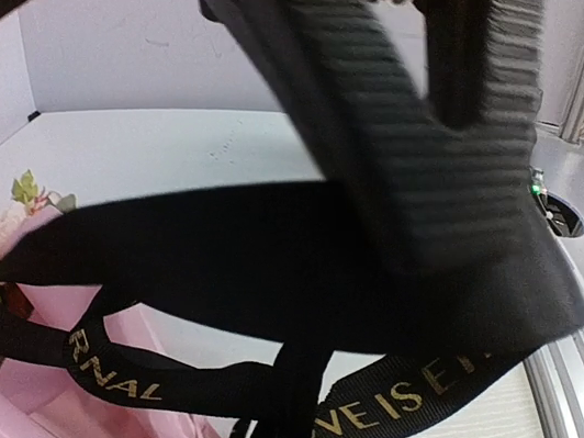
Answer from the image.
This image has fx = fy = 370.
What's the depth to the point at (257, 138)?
Approximately 19.7 in.
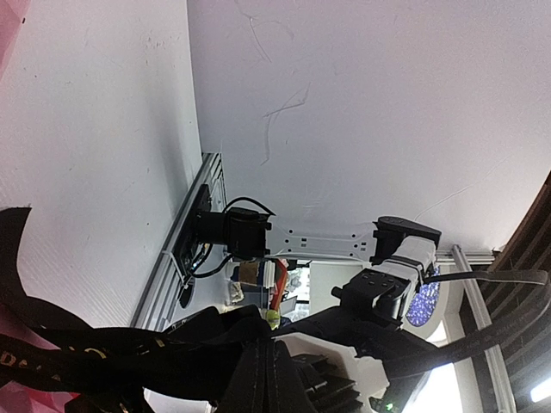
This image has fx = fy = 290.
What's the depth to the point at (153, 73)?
Approximately 14.3 in.
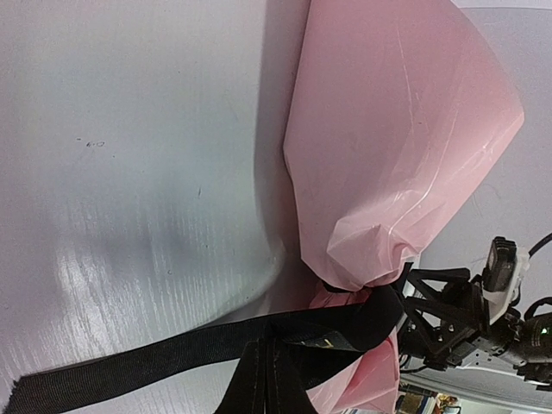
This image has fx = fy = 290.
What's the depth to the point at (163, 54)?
Approximately 4.5 in.
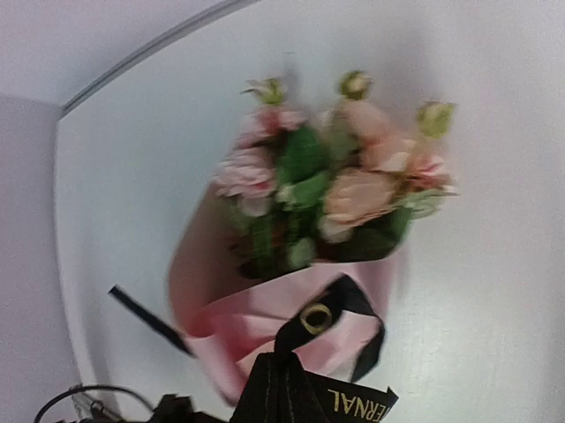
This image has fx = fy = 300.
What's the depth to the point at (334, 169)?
Approximately 9.5 in.
